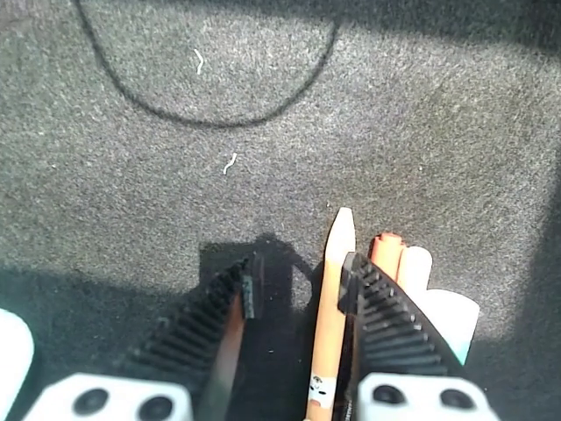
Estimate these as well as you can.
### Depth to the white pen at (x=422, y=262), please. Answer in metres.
The distance between the lens and the white pen at (x=422, y=262) is 0.160 metres.

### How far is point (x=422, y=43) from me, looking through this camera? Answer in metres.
Point (x=422, y=43) lies at roughly 0.154 metres from the camera.

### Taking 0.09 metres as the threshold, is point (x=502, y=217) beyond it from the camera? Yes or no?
yes

